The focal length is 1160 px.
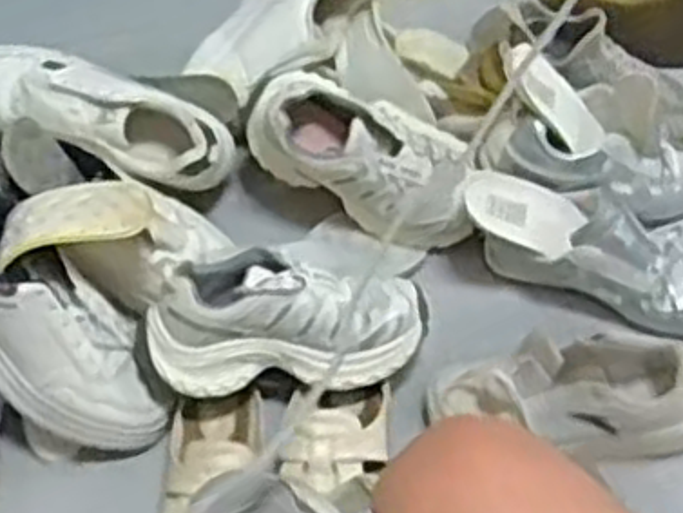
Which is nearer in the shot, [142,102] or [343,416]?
[343,416]

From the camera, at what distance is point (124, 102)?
1.173m

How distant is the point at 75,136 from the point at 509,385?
1.585 feet

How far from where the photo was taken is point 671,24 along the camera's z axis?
1337mm

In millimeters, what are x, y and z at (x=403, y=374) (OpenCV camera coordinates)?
(60, 114, 1123)

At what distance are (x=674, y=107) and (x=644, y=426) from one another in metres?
0.419

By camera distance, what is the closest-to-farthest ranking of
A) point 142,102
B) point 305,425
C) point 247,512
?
point 247,512 → point 305,425 → point 142,102

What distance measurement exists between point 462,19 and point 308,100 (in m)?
0.357

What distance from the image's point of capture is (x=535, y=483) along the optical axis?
1.880ft

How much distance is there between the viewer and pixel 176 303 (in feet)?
3.406

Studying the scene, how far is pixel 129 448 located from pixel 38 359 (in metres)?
0.125

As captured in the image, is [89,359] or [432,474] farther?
[89,359]

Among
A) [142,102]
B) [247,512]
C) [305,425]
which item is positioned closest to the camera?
[247,512]

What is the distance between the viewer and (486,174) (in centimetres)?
114.1

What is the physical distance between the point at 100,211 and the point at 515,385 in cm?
40.0

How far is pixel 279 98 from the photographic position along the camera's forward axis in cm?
114.2

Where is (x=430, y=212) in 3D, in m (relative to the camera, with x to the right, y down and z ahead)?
(0.093, -0.045, 1.201)

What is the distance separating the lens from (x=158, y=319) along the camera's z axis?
1.065 metres

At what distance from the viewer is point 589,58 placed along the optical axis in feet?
4.046

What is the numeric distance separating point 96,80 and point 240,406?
0.360 metres

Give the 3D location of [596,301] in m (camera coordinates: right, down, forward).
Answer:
(0.250, 0.044, 1.121)

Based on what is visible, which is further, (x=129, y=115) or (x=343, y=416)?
(x=129, y=115)

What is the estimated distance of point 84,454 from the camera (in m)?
1.132
